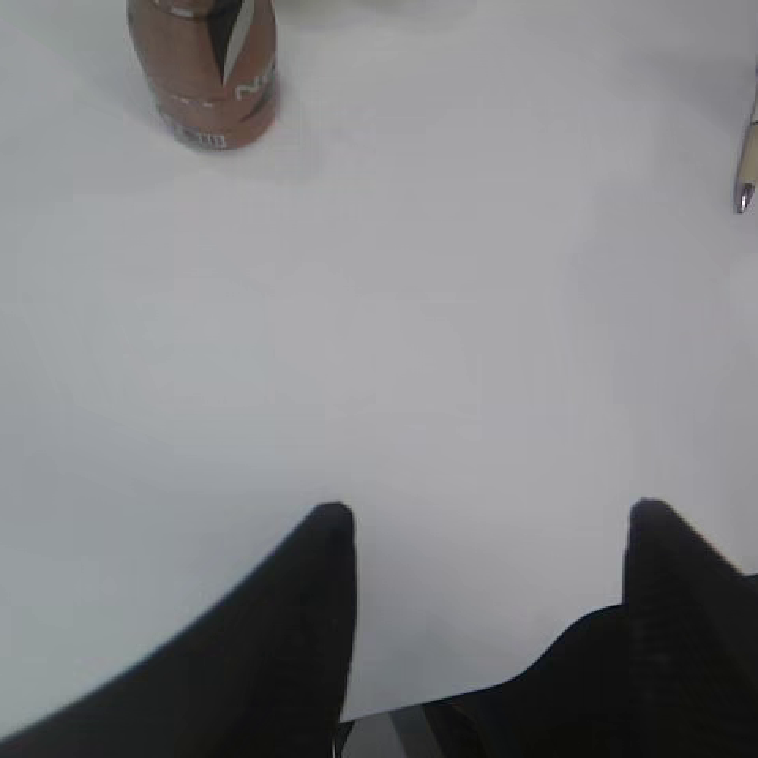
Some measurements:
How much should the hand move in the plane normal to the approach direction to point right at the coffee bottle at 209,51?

left 0.105 m, up 0.073 m

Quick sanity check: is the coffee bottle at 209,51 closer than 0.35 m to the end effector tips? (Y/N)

Y

